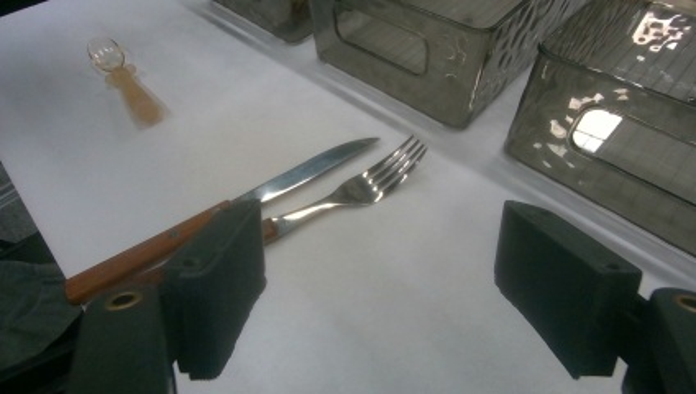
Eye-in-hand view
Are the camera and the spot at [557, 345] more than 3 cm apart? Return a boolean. True
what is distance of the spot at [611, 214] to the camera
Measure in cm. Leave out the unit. 20.7
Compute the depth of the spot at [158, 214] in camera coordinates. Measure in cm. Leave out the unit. 23.0
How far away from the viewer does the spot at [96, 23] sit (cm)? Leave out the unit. 37.7
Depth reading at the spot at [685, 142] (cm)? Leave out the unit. 15.7
